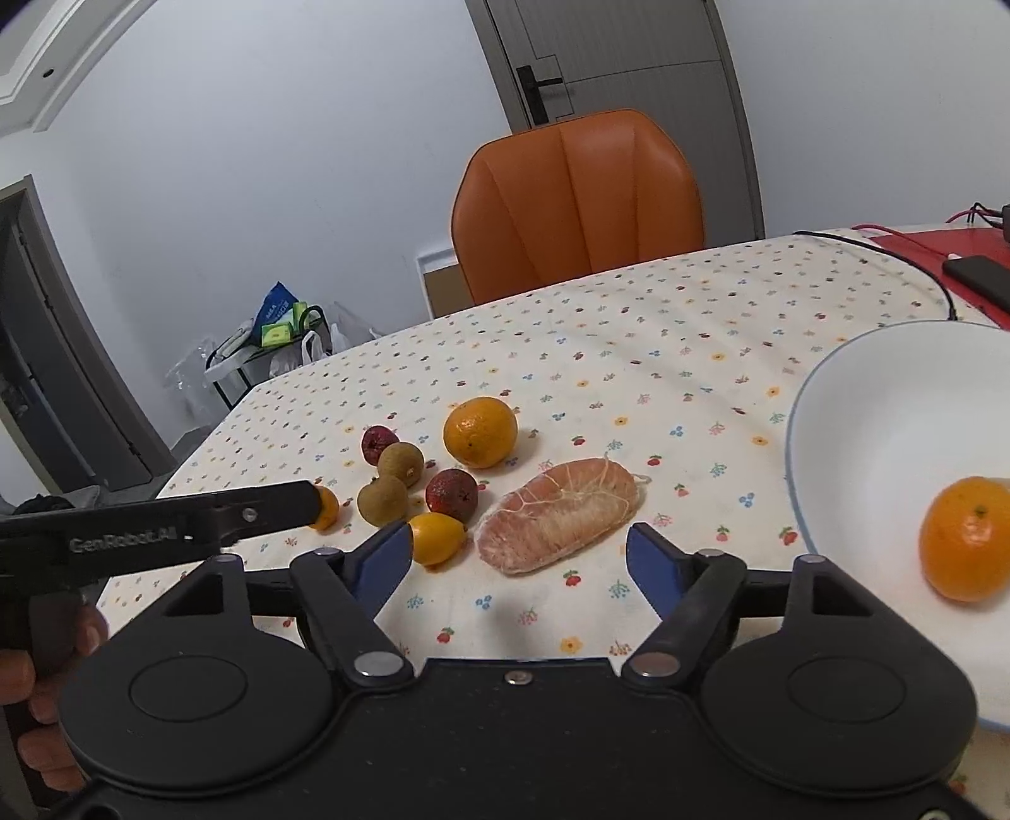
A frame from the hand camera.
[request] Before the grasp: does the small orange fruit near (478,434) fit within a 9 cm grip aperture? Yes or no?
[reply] yes
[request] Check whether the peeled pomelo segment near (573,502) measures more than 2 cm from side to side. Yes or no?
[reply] yes
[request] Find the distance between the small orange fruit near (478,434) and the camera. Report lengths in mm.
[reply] 242 mm
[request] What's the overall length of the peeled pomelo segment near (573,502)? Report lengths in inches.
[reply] 2.9 in
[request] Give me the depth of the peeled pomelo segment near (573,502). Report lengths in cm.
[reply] 19.8 cm
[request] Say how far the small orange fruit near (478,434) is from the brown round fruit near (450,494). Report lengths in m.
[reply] 0.037 m
